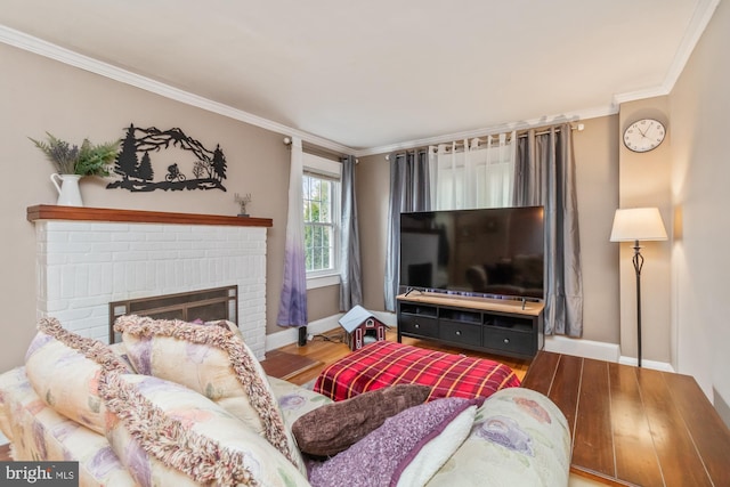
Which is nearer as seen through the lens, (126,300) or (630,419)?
(630,419)

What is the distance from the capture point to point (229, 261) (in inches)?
121

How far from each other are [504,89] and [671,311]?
2211mm

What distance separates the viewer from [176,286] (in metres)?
2.69

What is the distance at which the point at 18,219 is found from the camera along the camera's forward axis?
205 cm

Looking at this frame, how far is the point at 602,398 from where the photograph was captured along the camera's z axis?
58.6 inches

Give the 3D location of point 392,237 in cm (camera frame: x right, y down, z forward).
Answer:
(35, -7, 433)

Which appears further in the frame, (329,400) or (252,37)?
(252,37)

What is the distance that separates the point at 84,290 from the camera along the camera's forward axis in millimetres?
2193

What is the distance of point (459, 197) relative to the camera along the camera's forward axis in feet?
12.8

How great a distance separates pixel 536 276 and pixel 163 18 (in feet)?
10.9

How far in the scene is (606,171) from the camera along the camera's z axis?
3.18m

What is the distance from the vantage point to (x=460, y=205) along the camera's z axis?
3869mm

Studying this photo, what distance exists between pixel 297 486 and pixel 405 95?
2857mm

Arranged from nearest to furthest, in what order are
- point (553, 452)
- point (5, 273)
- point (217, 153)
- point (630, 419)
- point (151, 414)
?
point (151, 414) < point (553, 452) < point (630, 419) < point (5, 273) < point (217, 153)

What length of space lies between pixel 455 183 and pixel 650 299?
205 cm

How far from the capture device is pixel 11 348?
6.68ft

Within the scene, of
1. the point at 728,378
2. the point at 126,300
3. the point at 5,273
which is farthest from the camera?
the point at 126,300

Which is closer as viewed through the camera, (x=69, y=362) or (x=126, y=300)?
(x=69, y=362)

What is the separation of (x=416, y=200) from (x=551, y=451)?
3.43 m

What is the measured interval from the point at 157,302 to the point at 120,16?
6.04 ft

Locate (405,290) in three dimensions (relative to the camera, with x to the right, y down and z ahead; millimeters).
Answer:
(492, 568, 4168)

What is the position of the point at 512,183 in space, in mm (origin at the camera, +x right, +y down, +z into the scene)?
(1520, -622, 3529)
